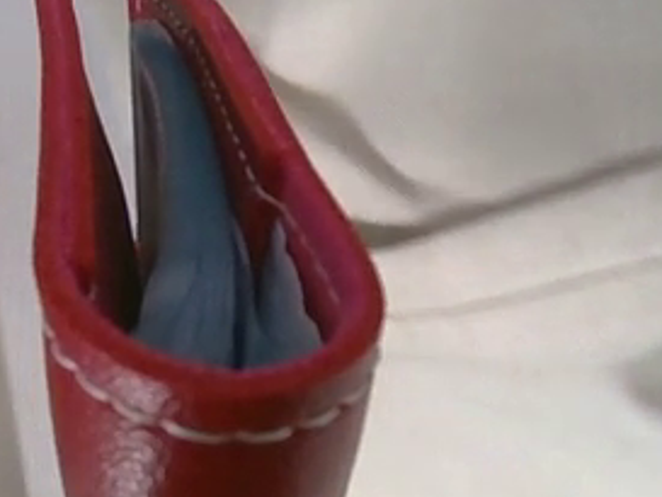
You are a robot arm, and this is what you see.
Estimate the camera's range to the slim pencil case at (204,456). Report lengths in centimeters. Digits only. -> 5
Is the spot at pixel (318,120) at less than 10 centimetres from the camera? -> no
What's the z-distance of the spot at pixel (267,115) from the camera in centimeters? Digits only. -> 7
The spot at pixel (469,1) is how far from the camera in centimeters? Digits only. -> 22
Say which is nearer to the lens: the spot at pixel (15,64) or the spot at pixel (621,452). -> spot at pixel (621,452)
